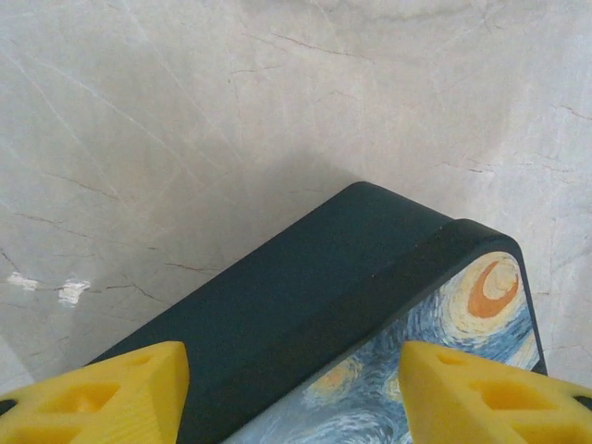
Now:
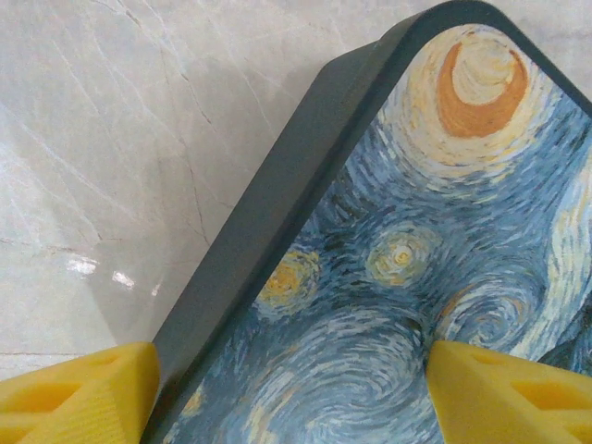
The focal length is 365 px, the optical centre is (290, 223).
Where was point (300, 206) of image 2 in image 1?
moved
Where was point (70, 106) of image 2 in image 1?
out of view
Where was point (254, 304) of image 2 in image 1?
moved
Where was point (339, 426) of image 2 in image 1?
out of view
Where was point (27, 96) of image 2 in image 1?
out of view
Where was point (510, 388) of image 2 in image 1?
on the gripper
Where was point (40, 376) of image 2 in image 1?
on the gripper
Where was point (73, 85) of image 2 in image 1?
out of view
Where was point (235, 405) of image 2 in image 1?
out of view
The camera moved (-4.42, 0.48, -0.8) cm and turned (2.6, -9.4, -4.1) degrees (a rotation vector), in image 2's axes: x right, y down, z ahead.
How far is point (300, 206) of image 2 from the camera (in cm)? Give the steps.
Match in image 1: it moved, so can't triangulate
Estimated depth ≈ 7.4 cm
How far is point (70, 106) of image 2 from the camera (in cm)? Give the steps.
Match in image 1: out of view, so can't triangulate
Estimated depth ≈ 12.5 cm
